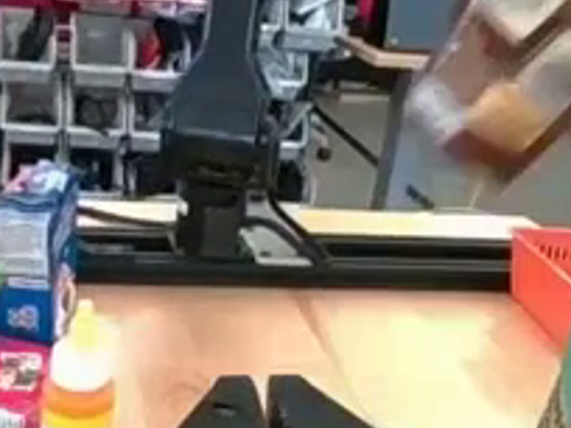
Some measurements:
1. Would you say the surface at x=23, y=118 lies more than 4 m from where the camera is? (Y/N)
N
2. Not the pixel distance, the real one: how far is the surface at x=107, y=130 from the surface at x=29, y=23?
0.36 m
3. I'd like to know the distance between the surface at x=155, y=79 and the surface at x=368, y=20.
0.57 m
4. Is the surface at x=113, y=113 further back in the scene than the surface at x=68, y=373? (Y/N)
Y
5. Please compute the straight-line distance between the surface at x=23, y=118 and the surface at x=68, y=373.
2.11 m
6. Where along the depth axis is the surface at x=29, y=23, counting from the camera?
2.40 m
